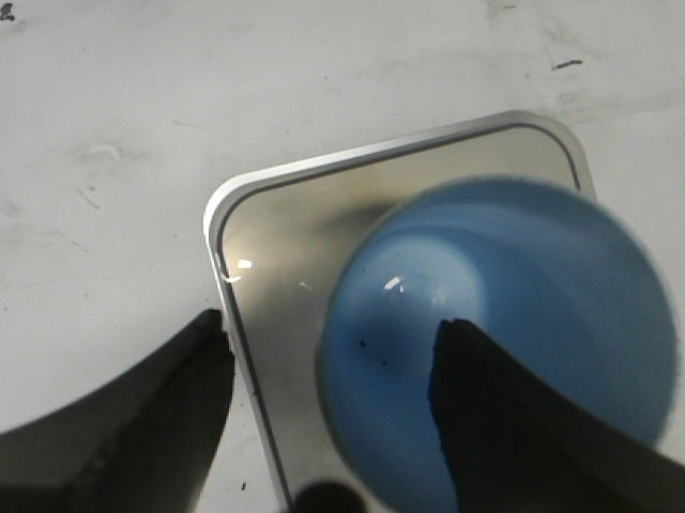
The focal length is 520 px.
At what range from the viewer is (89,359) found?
0.690 feet

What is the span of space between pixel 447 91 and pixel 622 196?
0.302ft

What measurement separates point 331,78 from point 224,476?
6.71 inches

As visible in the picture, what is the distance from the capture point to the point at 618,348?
0.120 metres

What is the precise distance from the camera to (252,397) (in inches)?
7.16

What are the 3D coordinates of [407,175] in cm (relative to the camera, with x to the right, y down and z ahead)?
(2.2, -2.0, 18.4)

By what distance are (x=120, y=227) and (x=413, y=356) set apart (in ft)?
0.416

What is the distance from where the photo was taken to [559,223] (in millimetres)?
124

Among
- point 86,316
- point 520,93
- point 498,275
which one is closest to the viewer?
point 498,275

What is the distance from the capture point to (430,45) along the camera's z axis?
23.0 cm

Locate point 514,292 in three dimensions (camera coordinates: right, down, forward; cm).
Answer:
(5.2, 1.8, 16.1)

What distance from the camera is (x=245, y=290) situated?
0.591ft

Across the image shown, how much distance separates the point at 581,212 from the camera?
116 mm

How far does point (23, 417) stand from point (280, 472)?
4.24 inches

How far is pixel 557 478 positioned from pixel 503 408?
18 mm

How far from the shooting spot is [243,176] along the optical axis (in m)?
0.184

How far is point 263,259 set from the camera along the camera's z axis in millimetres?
180

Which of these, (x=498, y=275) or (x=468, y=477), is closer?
(x=468, y=477)

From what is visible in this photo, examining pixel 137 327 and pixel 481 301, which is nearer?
pixel 481 301

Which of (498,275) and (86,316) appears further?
(86,316)

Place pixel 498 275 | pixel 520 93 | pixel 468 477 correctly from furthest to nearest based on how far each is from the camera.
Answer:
pixel 520 93
pixel 498 275
pixel 468 477

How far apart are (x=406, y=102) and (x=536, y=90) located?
0.060m

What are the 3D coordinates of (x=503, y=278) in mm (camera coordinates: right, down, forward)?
(50, 14, 165)
